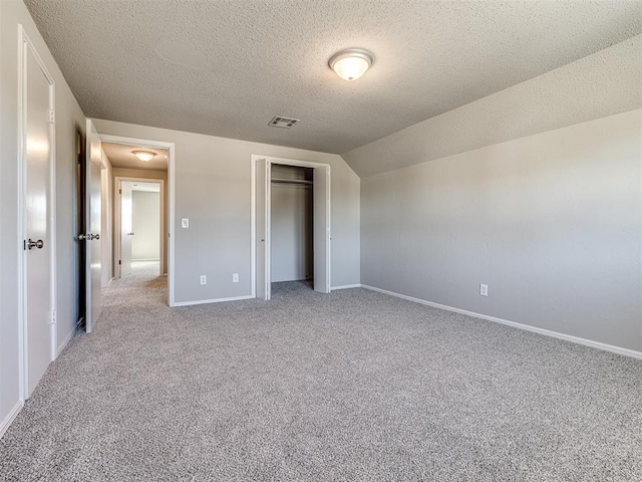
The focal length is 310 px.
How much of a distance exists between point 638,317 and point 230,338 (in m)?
3.37

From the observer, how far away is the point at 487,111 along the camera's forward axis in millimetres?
3021

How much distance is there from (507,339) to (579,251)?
101 centimetres

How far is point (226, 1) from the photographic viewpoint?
1.72m

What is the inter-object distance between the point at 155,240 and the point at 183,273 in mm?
6468

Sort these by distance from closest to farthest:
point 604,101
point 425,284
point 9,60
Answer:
point 9,60
point 604,101
point 425,284

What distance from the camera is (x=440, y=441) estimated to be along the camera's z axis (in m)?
1.44

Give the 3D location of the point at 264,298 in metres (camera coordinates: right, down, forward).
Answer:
(-0.81, 0.82, 4.36)

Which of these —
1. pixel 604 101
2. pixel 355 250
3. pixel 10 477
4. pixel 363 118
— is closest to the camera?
pixel 10 477

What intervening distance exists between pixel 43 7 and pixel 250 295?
11.5 ft

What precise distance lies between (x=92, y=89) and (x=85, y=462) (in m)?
2.98

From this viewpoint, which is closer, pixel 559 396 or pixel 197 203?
pixel 559 396

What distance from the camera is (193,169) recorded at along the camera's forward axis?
411 cm

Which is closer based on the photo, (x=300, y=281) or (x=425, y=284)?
(x=425, y=284)

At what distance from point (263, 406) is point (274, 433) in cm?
25

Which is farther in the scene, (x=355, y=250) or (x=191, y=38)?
(x=355, y=250)

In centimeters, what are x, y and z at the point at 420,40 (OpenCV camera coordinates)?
(66, -133, 204)

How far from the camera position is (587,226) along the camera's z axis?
268 centimetres

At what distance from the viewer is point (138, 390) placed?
6.20ft

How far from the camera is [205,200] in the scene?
418cm

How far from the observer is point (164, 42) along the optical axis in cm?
210

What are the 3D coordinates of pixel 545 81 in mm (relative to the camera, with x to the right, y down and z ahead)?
(1833, -1300, 2508)

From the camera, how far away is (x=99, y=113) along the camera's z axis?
342 cm
